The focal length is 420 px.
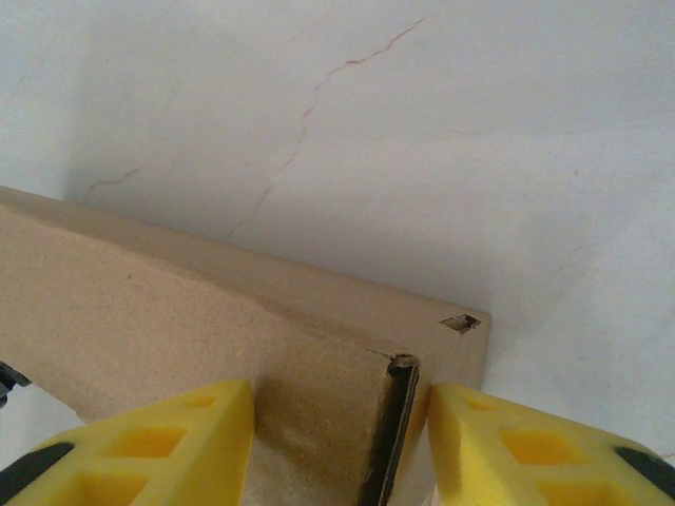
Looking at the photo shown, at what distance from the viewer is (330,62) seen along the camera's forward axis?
0.831 ft

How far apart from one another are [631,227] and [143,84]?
34.2 centimetres

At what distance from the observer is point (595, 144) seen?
19.4 cm

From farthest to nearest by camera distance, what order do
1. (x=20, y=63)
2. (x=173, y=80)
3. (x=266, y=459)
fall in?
(x=20, y=63) > (x=173, y=80) > (x=266, y=459)

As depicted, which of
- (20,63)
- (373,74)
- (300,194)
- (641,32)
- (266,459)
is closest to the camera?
(266,459)

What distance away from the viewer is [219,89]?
293mm

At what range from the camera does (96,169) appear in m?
0.36

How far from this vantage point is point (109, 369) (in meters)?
0.12

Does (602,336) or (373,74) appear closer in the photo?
(602,336)

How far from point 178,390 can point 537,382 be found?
17.8 centimetres

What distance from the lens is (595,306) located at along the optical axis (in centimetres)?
19.7

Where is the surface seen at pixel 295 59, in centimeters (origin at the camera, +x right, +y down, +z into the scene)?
(-2.5, -12.4, 26.4)

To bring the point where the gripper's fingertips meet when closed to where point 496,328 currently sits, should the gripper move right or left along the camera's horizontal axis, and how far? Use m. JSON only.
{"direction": "right", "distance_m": 0.083}

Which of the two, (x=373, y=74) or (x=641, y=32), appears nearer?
(x=641, y=32)

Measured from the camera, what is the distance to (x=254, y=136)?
0.922 feet

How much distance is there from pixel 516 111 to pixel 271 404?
190 millimetres

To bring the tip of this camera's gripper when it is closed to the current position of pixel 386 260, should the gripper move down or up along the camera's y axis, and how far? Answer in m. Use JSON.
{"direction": "up", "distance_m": 0.029}

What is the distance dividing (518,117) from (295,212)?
0.14 metres

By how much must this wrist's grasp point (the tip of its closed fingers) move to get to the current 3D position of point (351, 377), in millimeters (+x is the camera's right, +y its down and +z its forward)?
(2, -9, -12)

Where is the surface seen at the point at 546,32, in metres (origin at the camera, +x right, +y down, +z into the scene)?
(0.103, -0.108, 0.201)

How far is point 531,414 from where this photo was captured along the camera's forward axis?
0.07m

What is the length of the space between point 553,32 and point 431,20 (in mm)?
62

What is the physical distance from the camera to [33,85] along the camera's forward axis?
0.40m

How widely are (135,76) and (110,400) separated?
11.60 inches

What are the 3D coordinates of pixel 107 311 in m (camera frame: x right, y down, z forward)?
(-0.070, 0.018, 0.126)

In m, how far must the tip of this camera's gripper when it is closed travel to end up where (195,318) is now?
0.04

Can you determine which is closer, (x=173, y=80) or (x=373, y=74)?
(x=373, y=74)
